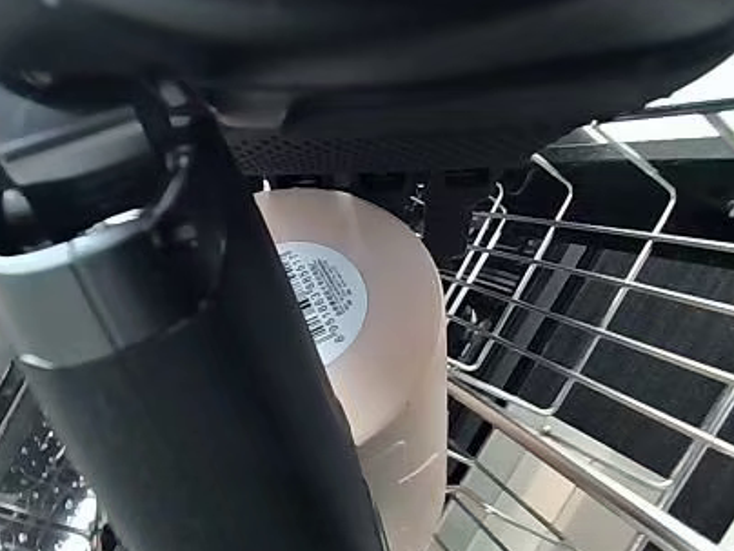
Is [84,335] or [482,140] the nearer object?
[84,335]

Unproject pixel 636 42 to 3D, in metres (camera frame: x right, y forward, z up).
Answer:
(0.027, 0.060, 0.024)

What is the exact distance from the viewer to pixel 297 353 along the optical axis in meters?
0.071

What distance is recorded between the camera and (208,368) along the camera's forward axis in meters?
0.060

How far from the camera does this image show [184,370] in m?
0.059

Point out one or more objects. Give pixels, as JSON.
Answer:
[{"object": "beige mug", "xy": [367, 375]}, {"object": "round sticker", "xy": [324, 286]}]

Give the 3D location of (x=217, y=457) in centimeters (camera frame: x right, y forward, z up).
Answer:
(-1.8, 6.4, -2.2)

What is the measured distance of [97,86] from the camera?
0.054 m

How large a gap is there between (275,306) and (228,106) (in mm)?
24

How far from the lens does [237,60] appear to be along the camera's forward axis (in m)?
0.053

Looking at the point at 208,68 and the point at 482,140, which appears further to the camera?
the point at 482,140

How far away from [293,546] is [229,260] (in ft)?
0.136

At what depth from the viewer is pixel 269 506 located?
0.228ft

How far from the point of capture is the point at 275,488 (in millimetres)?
69

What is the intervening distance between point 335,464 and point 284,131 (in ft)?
0.154

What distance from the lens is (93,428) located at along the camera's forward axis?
60 mm
